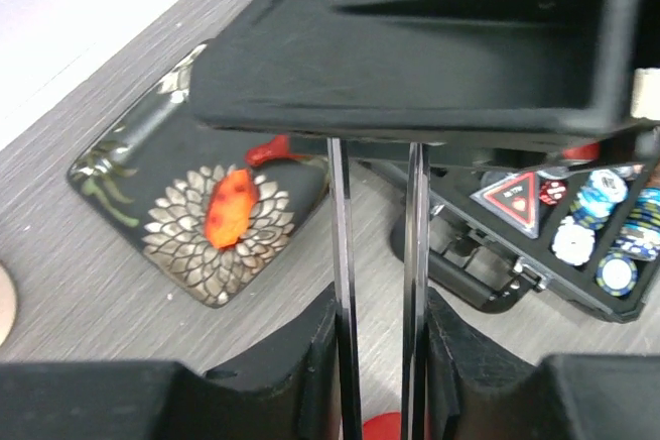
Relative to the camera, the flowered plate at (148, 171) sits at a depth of 41cm.
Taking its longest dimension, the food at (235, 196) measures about 8cm.
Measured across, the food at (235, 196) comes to 4cm.
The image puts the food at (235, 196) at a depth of 40cm.
